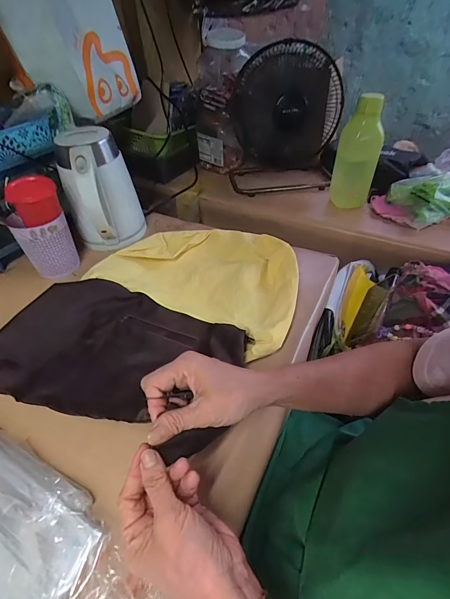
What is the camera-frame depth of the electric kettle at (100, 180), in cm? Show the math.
Opposite edges: (76, 127), (120, 249)
Actual span across the view ≈ 25.9 cm
Span in the image = √((120 − 76)² + (249 − 127)²) = 130 px
Focal length ≈ 320 px
Distance = focal length × actual span / span in the image = 320 × 25.9 / 130 = 63.8 cm
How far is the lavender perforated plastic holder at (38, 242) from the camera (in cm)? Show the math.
Opposite edges: (7, 218), (76, 271)
Actual span across the view ≈ 16.7 cm
Span in the image = √((76 − 7)² + (271 − 218)²) = 87 px
Distance = focal length × actual span / span in the image = 320 × 16.7 / 87 = 61.4 cm
